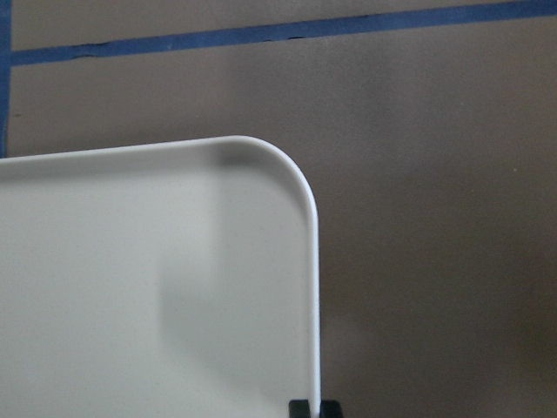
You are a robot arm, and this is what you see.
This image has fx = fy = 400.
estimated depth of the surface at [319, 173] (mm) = 228
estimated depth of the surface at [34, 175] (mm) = 236
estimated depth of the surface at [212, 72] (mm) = 240
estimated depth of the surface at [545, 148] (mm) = 213
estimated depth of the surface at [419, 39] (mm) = 225
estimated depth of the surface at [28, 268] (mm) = 231
